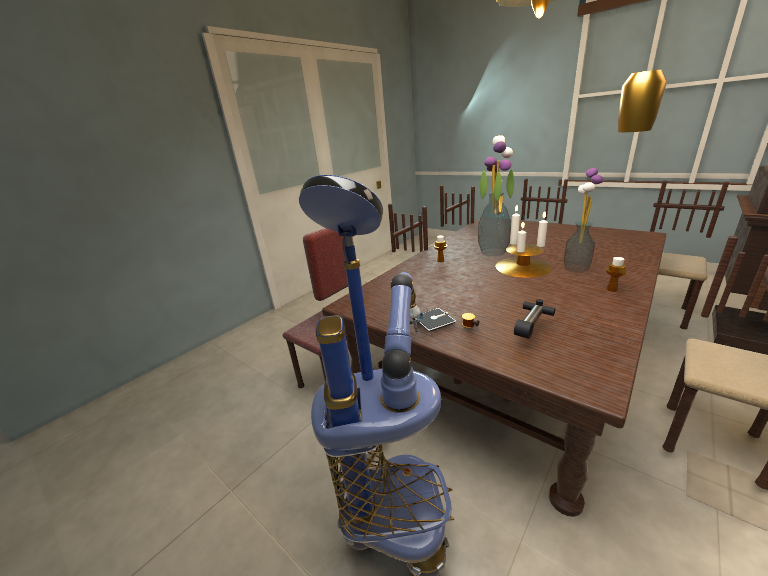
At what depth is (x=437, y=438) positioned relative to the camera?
222.3cm

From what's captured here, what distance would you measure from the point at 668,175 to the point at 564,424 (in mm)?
3270

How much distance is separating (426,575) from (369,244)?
4.144 metres

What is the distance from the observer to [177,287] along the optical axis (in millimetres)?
3207

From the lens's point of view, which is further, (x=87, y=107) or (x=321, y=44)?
(x=321, y=44)

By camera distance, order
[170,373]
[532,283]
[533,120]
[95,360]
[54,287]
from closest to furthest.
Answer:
[532,283] → [54,287] → [95,360] → [170,373] → [533,120]

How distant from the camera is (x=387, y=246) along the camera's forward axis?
5489 mm

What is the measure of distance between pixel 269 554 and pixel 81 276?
246.0 centimetres

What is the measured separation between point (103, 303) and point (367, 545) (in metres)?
2.754

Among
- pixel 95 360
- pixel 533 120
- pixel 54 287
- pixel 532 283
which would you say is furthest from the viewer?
pixel 533 120

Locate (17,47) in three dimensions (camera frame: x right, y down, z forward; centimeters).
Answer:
(-232.5, -152.6, 216.8)

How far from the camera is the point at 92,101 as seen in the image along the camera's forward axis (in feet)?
8.167

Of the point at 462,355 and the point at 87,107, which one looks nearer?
the point at 462,355

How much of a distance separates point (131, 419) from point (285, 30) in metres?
3.867

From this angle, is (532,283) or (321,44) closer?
(532,283)

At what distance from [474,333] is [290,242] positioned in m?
2.788

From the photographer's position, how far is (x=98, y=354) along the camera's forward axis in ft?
9.306

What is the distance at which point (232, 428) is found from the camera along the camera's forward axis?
8.061 feet

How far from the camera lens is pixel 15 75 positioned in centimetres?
218.5

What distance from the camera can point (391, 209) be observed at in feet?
10.523

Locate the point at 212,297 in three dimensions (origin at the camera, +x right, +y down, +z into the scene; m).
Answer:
(-1.751, 0.097, 3.487)

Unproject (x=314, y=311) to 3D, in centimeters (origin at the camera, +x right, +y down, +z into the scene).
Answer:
(-80.0, 27.1, 393.4)

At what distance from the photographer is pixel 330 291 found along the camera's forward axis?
8.215 ft
